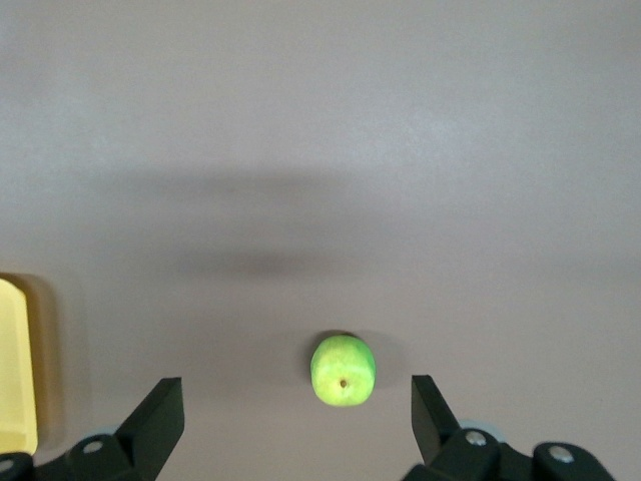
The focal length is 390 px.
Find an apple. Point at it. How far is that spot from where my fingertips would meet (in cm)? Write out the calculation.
Where the fingertips would meet: pixel (297, 383), depth ≈ 16.4 cm
Apple: pixel (344, 366), depth ≈ 44.3 cm
Forward = object depth − fingertip depth = 44.3 − 16.4 = 27.9 cm
Right of the fingertips ≈ 3.5 cm
Down from the fingertips ≈ 8.2 cm
Total distance = √(forward² + right² + down²) = √(27.9² + 3.5² + 8.2²) = 29.3 cm
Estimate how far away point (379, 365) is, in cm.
50.9
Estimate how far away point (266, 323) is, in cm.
50.3
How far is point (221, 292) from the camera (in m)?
0.50
